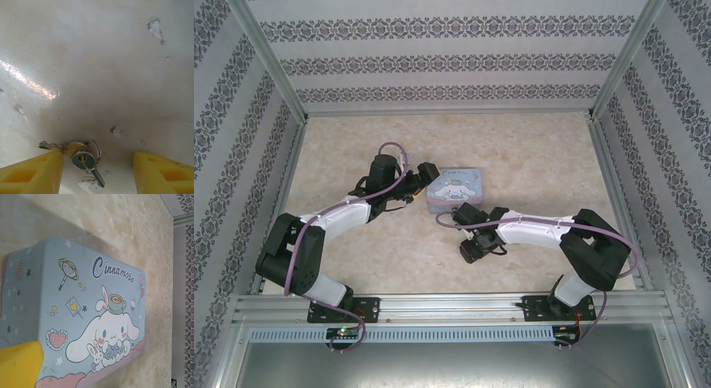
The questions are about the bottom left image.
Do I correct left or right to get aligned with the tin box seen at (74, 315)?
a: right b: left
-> b
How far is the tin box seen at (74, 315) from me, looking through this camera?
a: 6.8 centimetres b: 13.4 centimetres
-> b
